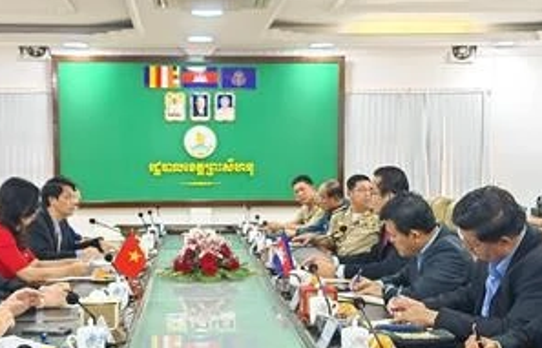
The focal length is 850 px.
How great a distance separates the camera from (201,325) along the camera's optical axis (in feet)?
9.32

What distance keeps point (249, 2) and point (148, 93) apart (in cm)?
279

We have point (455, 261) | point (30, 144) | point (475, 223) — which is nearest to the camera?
point (475, 223)

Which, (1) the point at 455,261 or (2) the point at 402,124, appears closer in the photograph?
(1) the point at 455,261

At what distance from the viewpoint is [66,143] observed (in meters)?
7.83

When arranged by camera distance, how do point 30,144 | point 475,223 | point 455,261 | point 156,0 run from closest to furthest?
point 475,223, point 455,261, point 156,0, point 30,144

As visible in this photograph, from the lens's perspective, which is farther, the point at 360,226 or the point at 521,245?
the point at 360,226

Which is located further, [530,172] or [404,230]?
[530,172]

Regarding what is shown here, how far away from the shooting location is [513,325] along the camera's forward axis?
107 inches

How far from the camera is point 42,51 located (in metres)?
7.69

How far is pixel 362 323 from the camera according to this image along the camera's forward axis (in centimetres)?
248

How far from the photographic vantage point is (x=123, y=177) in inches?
312

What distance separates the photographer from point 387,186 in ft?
17.8

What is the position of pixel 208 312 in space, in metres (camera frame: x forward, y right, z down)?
(3.10, -0.23, 0.51)

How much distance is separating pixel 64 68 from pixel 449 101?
363cm

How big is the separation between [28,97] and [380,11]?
334 centimetres

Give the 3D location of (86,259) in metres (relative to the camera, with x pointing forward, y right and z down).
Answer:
(5.10, -1.12, 0.52)

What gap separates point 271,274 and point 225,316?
1151 mm

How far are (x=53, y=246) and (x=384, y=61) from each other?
3971 mm

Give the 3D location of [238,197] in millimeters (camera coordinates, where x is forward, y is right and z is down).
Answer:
(8095, -317, 227)

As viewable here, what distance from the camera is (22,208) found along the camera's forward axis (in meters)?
4.28

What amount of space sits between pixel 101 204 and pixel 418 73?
128 inches

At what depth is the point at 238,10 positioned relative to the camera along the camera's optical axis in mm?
5608
